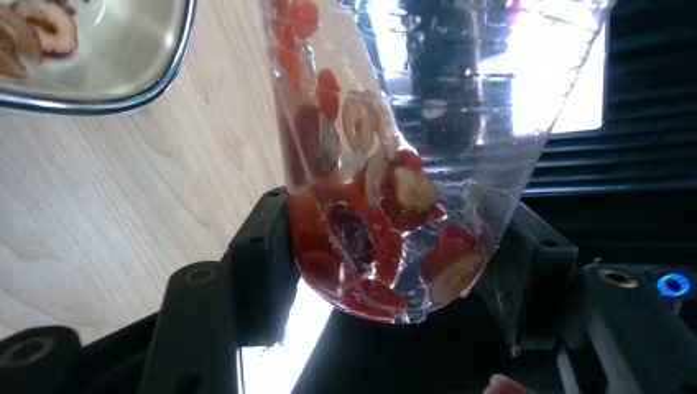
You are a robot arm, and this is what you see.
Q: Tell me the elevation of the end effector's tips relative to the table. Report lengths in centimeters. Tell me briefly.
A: The tips are 18.8 centimetres up.
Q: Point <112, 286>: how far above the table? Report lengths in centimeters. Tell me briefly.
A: Its height is 0.0 centimetres.
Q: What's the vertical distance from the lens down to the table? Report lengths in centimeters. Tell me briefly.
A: It's 22.7 centimetres up.
